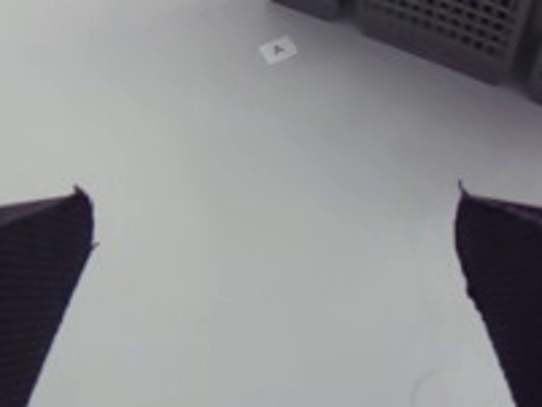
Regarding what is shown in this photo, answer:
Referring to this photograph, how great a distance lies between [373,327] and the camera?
0.256 meters

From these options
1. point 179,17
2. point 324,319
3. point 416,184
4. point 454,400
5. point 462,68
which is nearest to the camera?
point 454,400

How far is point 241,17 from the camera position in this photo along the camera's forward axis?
341 millimetres

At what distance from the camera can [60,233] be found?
0.096m

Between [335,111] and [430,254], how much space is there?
0.290 feet

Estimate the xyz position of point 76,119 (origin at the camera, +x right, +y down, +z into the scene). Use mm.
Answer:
(-105, -42, 318)

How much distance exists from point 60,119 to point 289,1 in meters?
0.146

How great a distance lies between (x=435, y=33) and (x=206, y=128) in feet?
0.419

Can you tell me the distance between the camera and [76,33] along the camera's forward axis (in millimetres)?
348

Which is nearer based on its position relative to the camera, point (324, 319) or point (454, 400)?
point (454, 400)

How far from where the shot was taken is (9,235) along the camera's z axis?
0.079 meters

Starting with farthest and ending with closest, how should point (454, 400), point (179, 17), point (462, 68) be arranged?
point (179, 17) → point (462, 68) → point (454, 400)

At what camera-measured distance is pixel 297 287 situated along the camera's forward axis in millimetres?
268

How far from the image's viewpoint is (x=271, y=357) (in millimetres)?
255

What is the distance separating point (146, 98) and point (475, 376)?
215 mm

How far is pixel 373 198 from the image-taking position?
0.926 feet

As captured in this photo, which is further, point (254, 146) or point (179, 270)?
point (254, 146)

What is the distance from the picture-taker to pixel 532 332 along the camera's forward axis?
0.282 ft

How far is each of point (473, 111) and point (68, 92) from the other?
0.220 metres

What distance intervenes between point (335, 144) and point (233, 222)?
0.207ft

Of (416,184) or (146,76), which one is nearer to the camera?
(416,184)

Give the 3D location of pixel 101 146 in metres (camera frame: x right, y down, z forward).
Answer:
(-0.088, -0.027, 0.309)

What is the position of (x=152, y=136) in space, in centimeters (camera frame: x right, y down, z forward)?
(-6.1, -3.4, 30.9)
